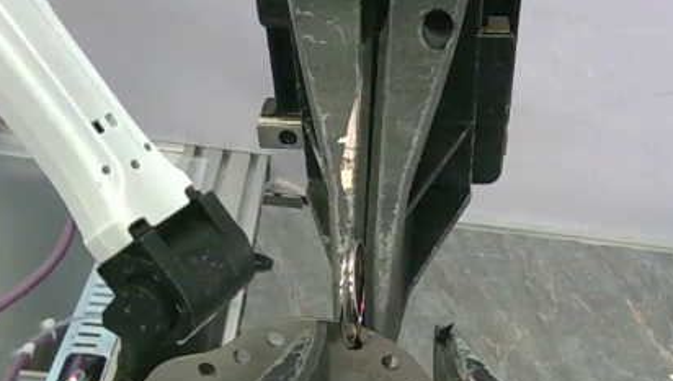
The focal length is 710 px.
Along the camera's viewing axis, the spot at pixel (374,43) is 173 mm out.
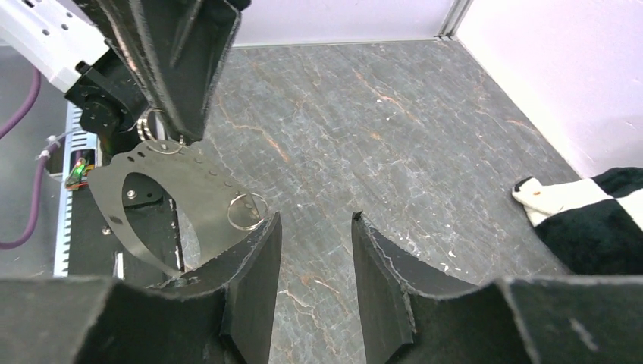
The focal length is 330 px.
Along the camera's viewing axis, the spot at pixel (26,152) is 432 mm out.
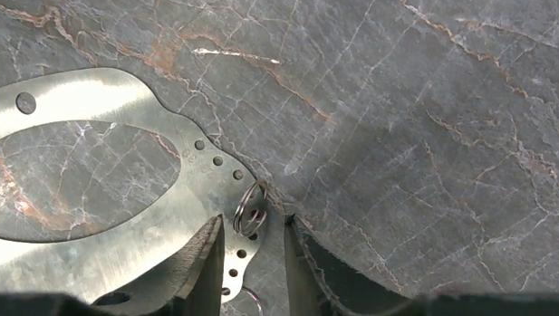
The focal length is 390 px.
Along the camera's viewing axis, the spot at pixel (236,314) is 172 mm out.
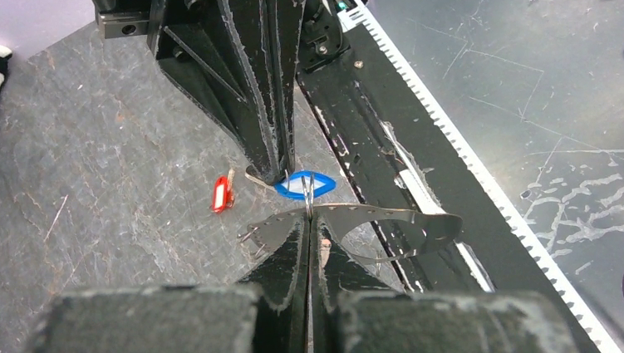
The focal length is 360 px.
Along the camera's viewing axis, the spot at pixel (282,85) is 146 mm out.
